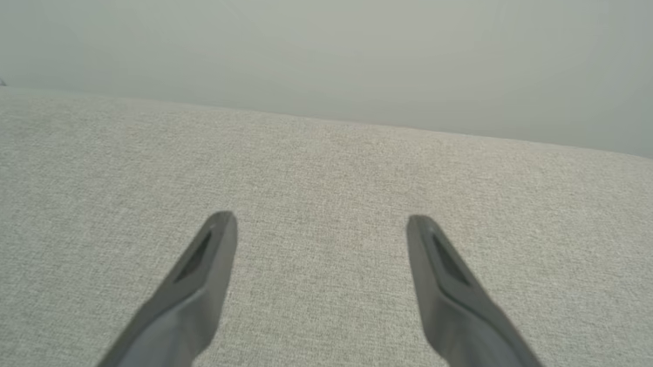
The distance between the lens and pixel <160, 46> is 67.4 cm.
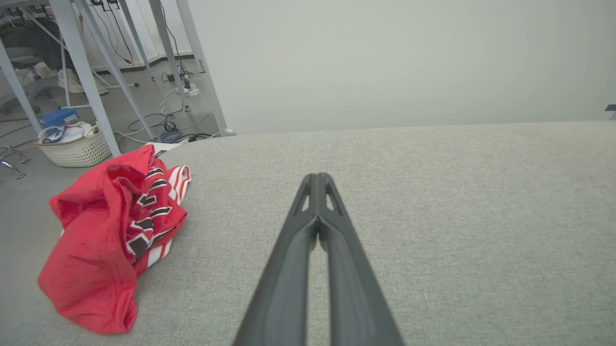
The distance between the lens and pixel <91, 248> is 17.4 cm.
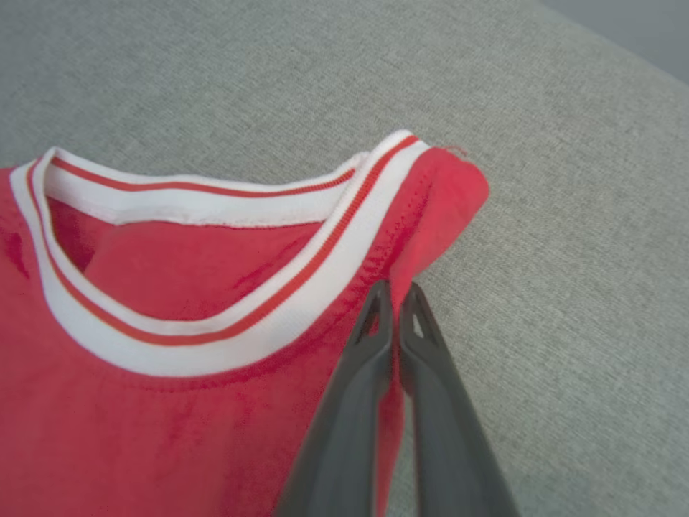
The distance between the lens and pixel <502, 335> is 13.4 cm.
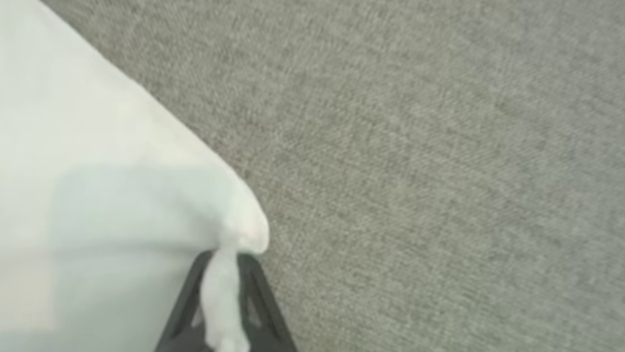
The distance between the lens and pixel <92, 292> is 8.4 cm.
